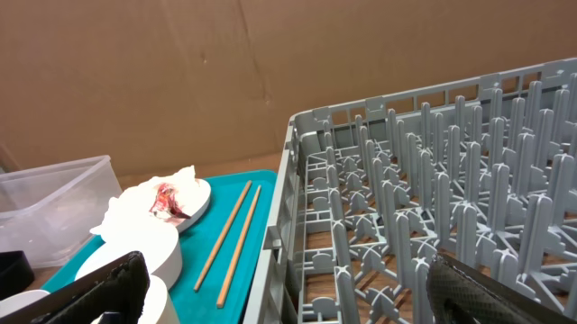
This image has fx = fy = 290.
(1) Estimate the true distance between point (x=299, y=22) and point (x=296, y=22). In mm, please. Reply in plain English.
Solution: Measured in 3D, the distance from point (x=299, y=22) to point (x=296, y=22) is 7 mm.
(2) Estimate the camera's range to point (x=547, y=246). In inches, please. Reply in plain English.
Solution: The camera is separated from point (x=547, y=246) by 10.5 in.
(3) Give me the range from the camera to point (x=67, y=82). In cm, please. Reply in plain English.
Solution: Point (x=67, y=82) is at a depth of 66.7 cm.
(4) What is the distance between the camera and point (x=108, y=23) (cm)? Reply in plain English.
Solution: In camera coordinates, point (x=108, y=23) has a depth of 58.7 cm.
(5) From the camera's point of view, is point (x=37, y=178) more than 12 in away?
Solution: Yep
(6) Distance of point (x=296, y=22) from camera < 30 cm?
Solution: Nope
